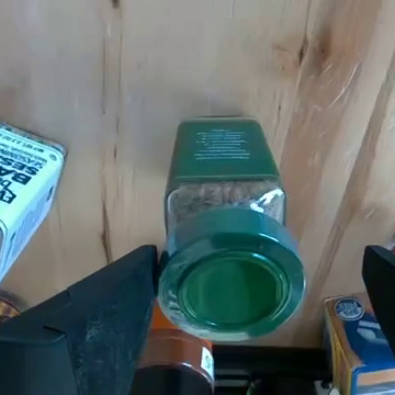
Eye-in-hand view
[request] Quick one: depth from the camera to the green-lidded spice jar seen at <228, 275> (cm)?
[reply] Close to 10.1 cm.
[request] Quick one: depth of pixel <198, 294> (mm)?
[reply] I'd estimate 104 mm.
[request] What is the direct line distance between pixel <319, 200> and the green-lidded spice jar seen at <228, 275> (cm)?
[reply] Straight line: 13.1 cm.
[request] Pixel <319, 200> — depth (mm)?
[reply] About 212 mm.
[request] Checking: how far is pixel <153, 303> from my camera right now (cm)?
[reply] 10.0 cm or so.
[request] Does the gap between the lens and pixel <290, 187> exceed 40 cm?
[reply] nope
